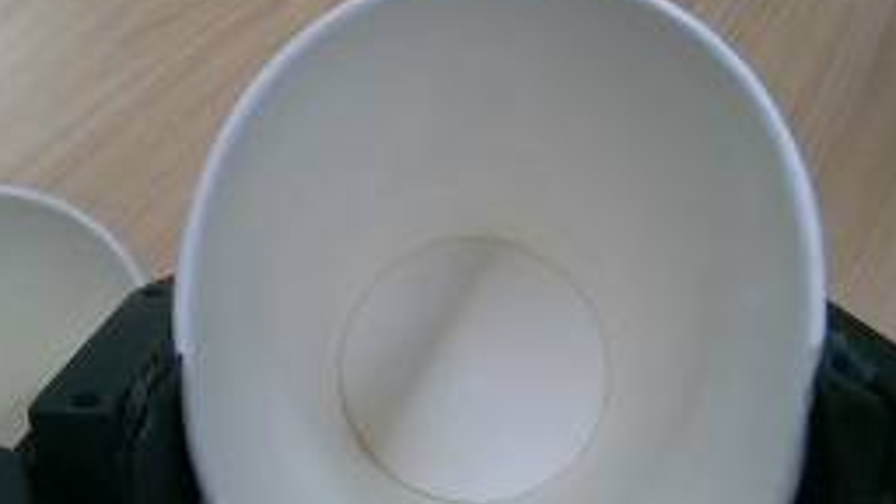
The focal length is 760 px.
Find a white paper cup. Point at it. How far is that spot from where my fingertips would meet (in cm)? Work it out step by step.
Where the fingertips would meet: at (453, 362), depth ≈ 11.4 cm
White paper cup: at (505, 299), depth ≈ 13.8 cm
Ahead = object depth − fingertip depth = 13.8 − 11.4 = 2.4 cm
Right of the fingertips ≈ 1.2 cm
Down from the fingertips ≈ -1.0 cm
Distance = √(ahead² + right² + down²) = √(2.4² + 1.2² + (-1.0)²) = 2.9 cm
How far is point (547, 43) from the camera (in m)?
0.094
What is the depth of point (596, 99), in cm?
9.8
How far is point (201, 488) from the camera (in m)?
0.082
